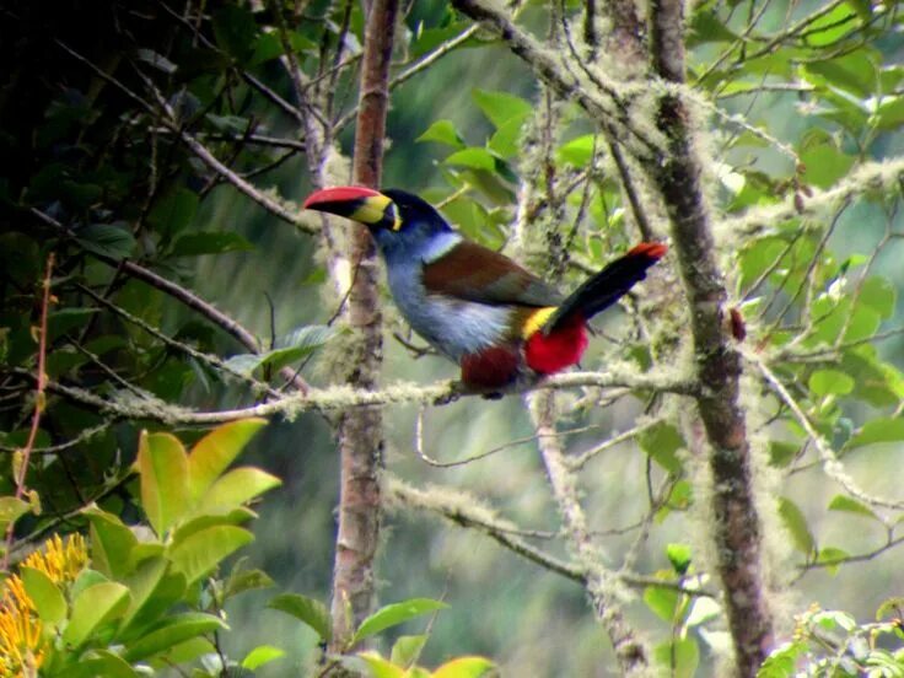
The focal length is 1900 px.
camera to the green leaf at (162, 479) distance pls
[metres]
1.72
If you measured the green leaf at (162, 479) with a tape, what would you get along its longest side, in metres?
0.09
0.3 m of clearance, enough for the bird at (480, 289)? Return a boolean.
True
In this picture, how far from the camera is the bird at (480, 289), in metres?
2.35
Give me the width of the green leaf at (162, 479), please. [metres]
0.04
